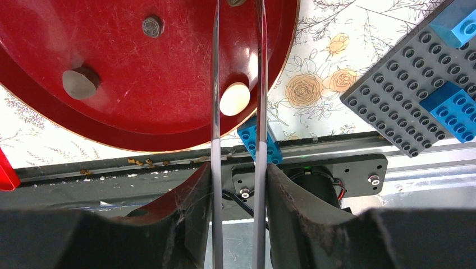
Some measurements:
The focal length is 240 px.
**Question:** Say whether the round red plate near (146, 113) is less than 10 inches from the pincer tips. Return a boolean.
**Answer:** true

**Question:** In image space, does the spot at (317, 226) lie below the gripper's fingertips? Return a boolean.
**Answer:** true

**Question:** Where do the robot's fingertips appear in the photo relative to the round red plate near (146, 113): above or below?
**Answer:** below

